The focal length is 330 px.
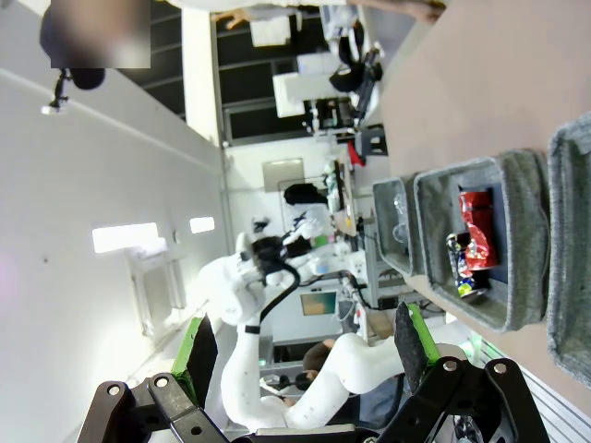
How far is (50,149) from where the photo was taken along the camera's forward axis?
5.582 ft

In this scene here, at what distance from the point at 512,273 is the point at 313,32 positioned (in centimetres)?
605.6

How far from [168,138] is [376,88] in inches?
117.49

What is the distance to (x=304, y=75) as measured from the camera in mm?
4527

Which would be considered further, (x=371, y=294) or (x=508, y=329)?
(x=371, y=294)

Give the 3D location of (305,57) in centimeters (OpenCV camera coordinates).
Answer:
(16.5, -247.3, 443.8)

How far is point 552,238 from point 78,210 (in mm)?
2417

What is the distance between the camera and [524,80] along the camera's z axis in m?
0.329

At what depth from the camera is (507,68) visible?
0.360 metres

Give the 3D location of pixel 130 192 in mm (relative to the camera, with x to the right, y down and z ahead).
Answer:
(-1438, -330, 2743)

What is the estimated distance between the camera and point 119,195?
254.5 cm

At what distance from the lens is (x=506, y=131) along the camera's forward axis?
401 mm

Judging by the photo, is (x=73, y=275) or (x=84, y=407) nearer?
(x=84, y=407)

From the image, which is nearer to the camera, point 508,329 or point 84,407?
point 508,329

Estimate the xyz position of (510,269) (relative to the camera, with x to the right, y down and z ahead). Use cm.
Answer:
(24.7, 4.5, 33.0)

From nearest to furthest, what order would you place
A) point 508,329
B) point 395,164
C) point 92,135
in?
point 508,329 → point 395,164 → point 92,135

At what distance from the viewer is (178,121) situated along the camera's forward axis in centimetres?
418.6

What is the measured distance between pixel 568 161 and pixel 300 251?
607 millimetres

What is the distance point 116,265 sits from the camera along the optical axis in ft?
7.724

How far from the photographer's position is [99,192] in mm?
2255

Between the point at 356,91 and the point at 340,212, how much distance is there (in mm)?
1047

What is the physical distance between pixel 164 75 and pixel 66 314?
4.823 metres

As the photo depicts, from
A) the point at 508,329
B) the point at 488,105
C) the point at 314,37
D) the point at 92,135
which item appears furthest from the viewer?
the point at 314,37
